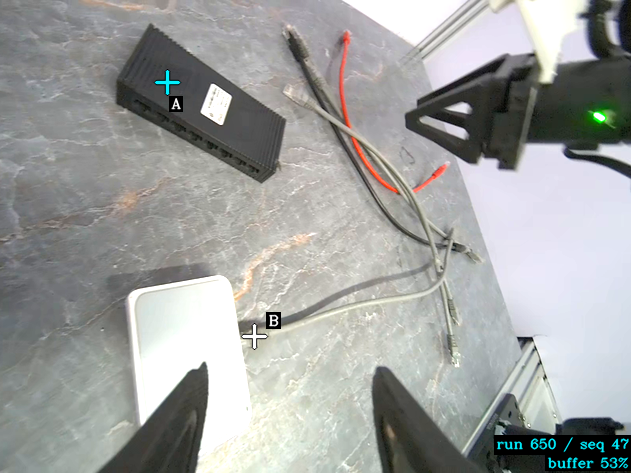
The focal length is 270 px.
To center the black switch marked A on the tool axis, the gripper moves 3.7 in left and 3.7 in up.
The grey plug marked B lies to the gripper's left.
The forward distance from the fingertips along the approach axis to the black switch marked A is 7.3 in.
